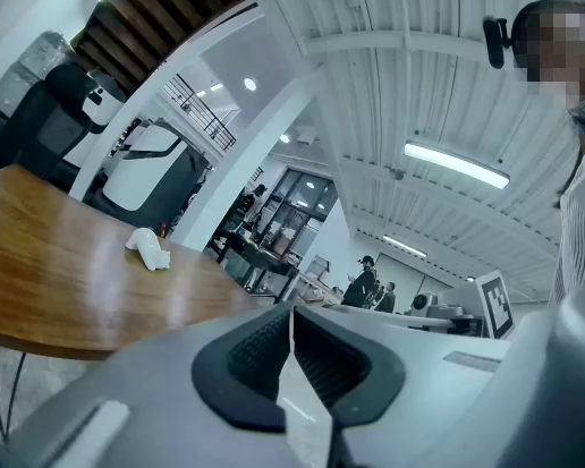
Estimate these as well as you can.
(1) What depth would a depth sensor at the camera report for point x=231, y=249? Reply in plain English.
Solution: The estimated depth of point x=231, y=249 from the camera is 1.81 meters.
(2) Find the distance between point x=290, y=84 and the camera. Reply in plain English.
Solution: Seen from the camera, point x=290, y=84 lies at a depth of 1.48 meters.
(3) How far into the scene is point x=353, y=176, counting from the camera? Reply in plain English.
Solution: The camera sees point x=353, y=176 at a depth of 3.15 meters.
